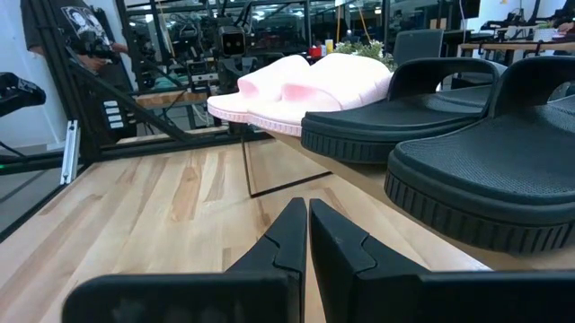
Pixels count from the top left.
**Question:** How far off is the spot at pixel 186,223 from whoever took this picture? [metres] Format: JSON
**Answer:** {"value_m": 0.42}

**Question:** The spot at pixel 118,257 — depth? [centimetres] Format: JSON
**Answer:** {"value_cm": 36}

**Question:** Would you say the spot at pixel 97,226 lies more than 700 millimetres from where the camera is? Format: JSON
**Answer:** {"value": false}

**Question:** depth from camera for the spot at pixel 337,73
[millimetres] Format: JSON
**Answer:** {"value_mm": 281}

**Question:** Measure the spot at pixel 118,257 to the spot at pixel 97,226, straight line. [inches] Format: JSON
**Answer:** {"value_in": 4}

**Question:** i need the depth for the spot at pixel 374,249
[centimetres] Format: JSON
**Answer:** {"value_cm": 7}

